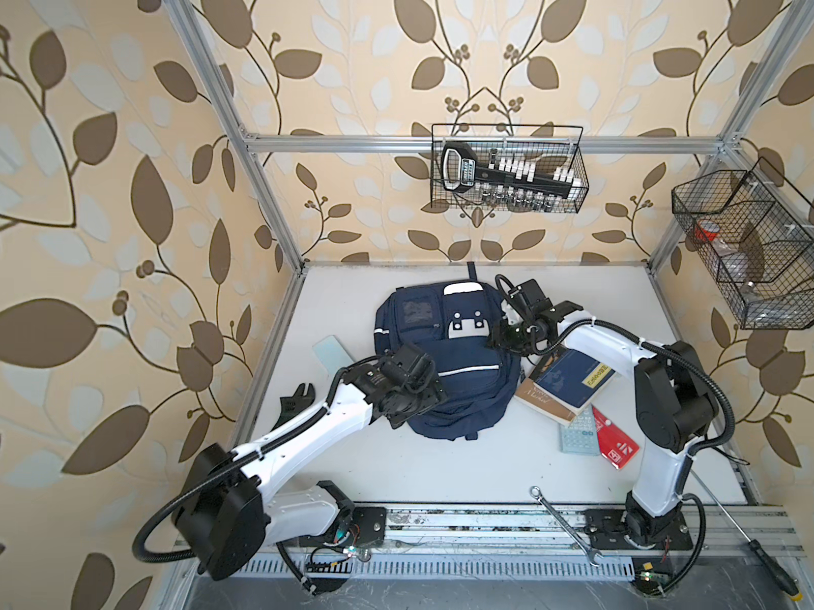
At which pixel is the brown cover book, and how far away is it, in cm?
(532, 396), 91.1 cm
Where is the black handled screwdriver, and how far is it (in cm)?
(784, 579), 68.2 cm
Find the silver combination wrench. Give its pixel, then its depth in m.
(535, 491), 0.797 m
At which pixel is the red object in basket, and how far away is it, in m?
(706, 232), 0.823 m
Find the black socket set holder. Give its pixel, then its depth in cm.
(511, 184), 87.6 cm
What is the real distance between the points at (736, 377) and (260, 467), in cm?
103.3
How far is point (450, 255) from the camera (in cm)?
124.8
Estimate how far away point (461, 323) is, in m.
1.026
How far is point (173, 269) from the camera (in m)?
0.727
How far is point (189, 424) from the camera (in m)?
0.788
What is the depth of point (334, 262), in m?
1.258
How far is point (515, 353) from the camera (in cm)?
86.1
